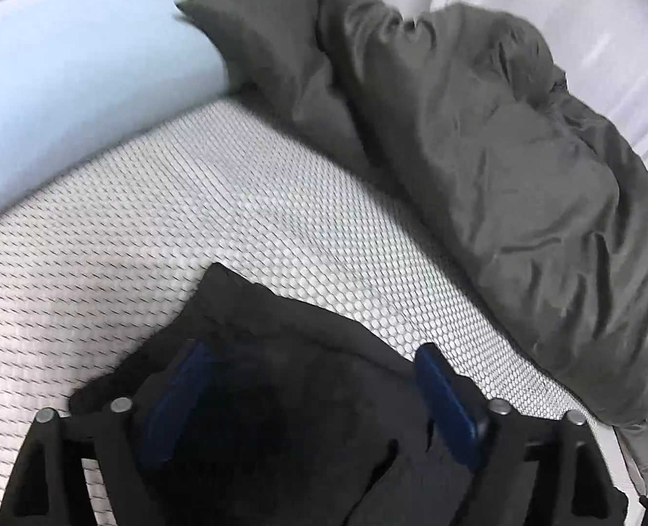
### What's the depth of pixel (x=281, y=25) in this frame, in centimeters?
Around 29.5 centimeters.

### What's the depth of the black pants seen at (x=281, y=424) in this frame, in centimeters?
Around 16.2 centimeters.

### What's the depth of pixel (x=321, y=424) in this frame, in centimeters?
Around 17.1 centimeters.

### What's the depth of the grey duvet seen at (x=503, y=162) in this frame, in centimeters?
Around 29.5 centimeters.

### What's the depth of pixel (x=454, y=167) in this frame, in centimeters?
Around 28.4 centimeters.

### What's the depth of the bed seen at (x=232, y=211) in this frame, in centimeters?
Around 26.5 centimeters.

